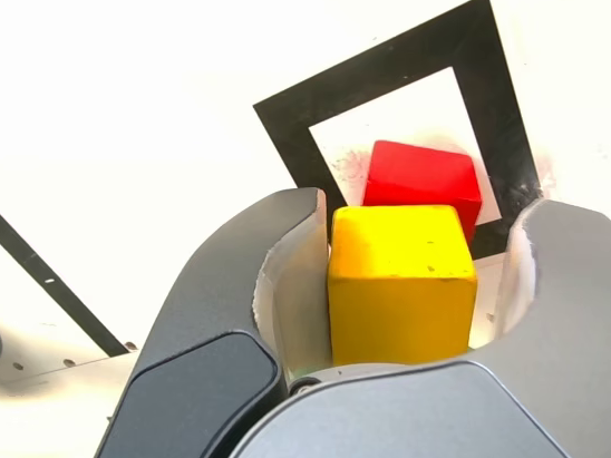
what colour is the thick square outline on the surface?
black
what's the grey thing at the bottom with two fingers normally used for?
gripping and picking things up
The red cube near [423, 177] closer than the yellow cube near [400, 283]? True or false?
False
Please compute the straight-line distance between the red cube near [423, 177] and the point at [8, 187]. [millimetres] Roughly is fine. Reply in plain English.
About 221 mm, straight-line.
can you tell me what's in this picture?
a grey gripper has a yellow block between its fingers, with a red block just behind it inside a black square outline on a white surface.
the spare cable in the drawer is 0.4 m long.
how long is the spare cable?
0.4 m
